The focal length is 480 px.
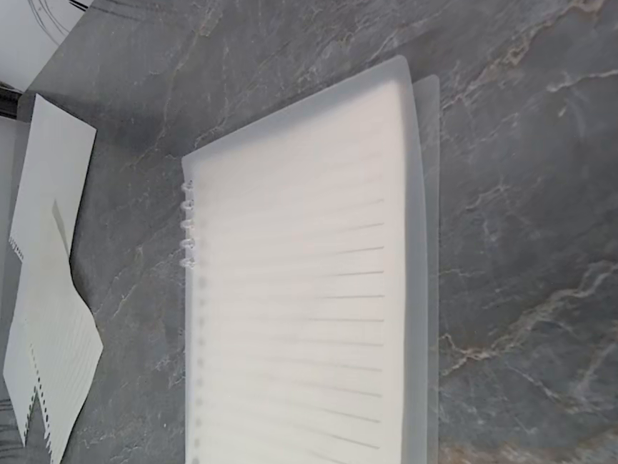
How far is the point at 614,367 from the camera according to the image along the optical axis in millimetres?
109

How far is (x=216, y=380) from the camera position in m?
0.248

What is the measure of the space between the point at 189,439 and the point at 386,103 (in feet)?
0.633

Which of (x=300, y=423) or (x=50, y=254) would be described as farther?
(x=50, y=254)

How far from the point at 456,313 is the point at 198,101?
0.215m

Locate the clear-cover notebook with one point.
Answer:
(304, 323)

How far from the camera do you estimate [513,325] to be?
132mm

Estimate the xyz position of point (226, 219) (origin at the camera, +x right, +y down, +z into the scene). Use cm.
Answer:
(-4.1, -0.5, 25.9)

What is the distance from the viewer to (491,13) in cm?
15.2

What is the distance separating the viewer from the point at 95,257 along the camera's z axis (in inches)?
16.25

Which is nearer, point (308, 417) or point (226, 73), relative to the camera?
point (308, 417)

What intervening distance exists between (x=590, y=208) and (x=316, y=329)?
11.2 centimetres

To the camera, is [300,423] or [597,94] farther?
[300,423]

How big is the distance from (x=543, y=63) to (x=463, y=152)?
0.109 ft

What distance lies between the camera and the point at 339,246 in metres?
0.190

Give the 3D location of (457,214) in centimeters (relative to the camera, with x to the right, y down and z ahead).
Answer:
(4.9, -0.5, 15.2)

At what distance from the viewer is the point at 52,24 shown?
61.3 cm

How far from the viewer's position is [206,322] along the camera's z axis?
262mm
